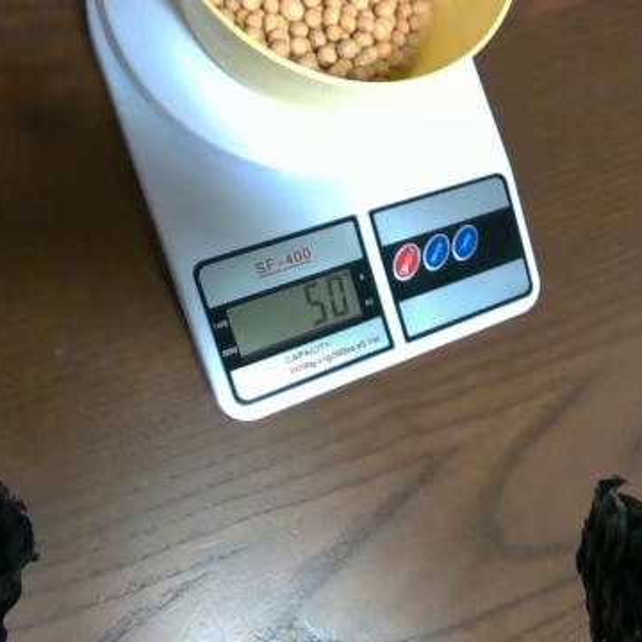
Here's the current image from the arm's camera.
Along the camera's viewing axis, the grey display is 22 centimeters out.
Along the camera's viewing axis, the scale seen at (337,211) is 23 centimeters out.
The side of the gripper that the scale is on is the right.
